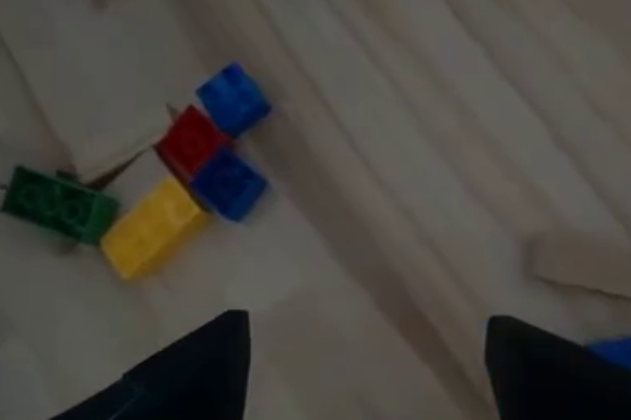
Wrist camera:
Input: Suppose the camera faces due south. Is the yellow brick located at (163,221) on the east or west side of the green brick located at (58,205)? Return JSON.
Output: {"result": "west"}
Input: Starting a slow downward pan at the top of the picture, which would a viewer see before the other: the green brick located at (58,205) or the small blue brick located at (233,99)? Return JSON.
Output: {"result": "the small blue brick"}
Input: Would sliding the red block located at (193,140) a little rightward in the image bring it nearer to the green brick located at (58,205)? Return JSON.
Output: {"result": "no"}
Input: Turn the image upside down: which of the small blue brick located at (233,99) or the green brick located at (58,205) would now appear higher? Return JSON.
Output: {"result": "the green brick"}
